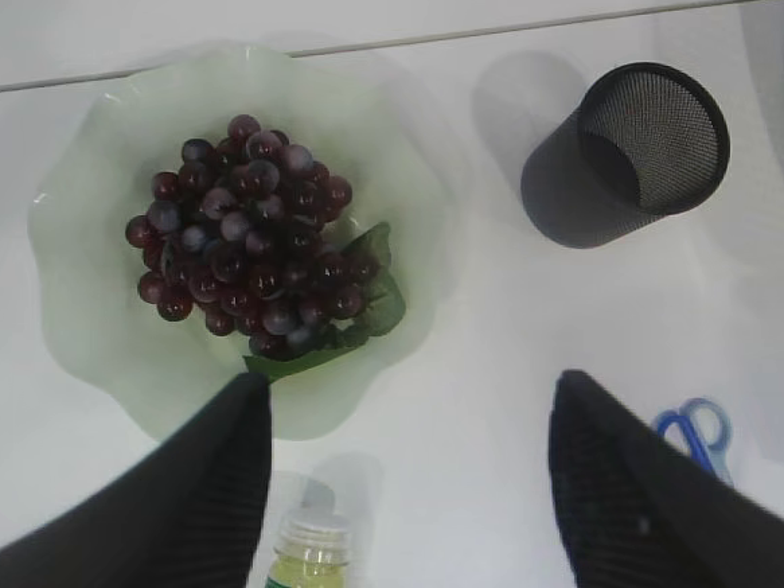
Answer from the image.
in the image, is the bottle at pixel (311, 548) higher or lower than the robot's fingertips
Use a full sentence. In the image, the bottle at pixel (311, 548) appears lower than the robot's fingertips.
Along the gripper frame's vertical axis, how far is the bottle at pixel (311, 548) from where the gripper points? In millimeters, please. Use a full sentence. The up/down offset of the bottle at pixel (311, 548) from the tool axis, in the tool frame, is 193mm down.
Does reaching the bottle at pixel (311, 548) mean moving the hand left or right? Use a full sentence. Compared with the jaws, the bottle at pixel (311, 548) is off to the left.
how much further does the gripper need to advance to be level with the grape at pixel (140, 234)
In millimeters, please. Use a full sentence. Looking down the gripper's axis, the fingertips are behind the grape at pixel (140, 234) by 241mm.
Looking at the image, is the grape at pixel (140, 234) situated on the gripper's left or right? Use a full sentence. To grasp the grape at pixel (140, 234), the jaws have to slide left.
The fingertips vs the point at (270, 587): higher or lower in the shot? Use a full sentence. The fingertips are higher in the shot.
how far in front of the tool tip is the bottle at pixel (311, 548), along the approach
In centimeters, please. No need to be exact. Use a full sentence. The approach depth from the fingertips to the bottle at pixel (311, 548) is about 16cm.
